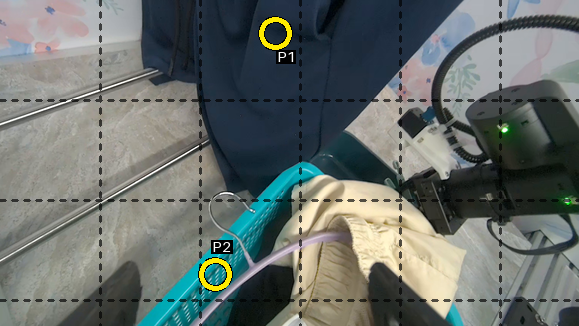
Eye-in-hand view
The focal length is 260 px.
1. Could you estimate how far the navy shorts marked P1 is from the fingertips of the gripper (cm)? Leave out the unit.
18.6
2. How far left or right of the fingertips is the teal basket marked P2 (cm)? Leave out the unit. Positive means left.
4.5
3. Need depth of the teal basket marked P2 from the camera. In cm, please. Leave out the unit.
26.5
